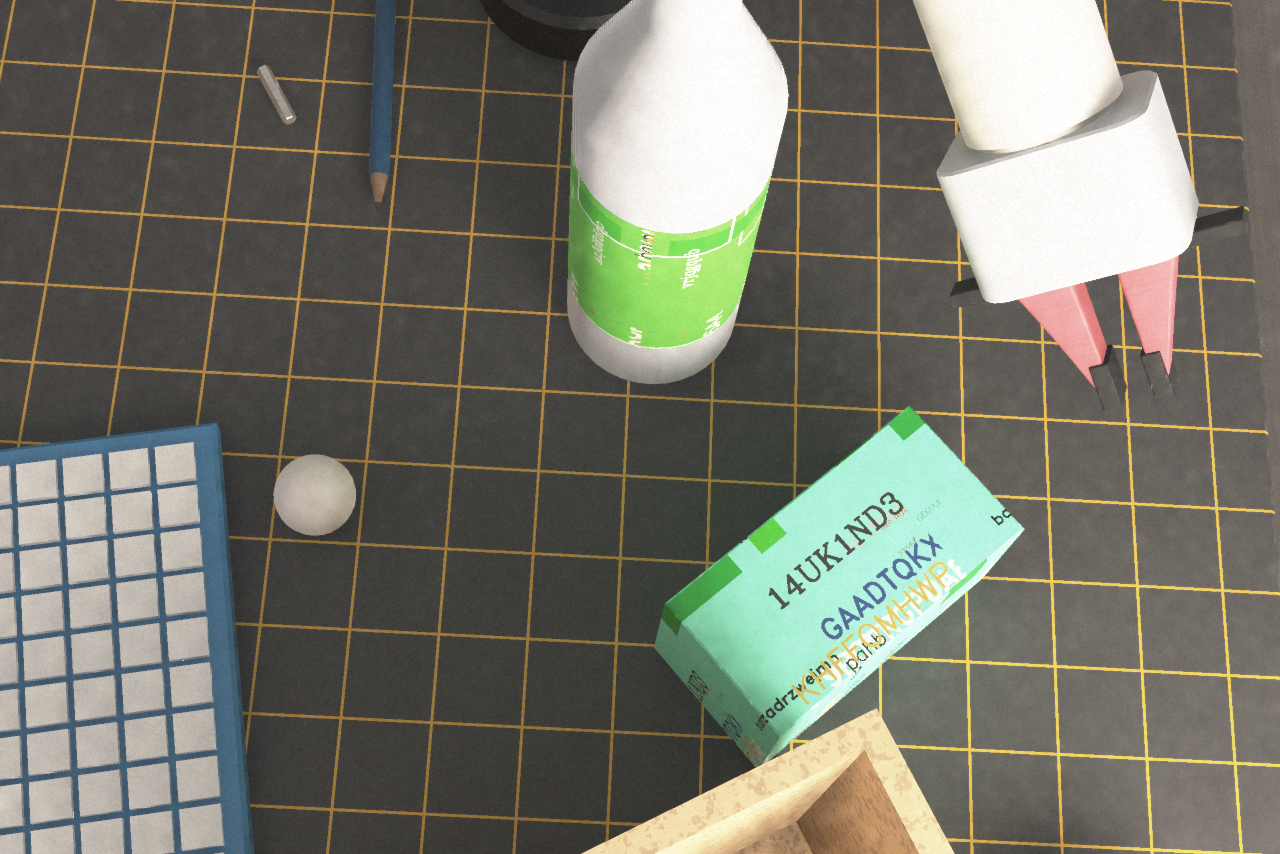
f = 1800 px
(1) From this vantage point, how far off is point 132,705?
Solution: about 719 mm
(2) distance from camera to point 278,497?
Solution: about 742 mm
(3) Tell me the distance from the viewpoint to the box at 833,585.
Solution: about 690 mm
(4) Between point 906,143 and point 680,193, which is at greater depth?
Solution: point 906,143
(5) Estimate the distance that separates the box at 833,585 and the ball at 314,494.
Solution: about 215 mm
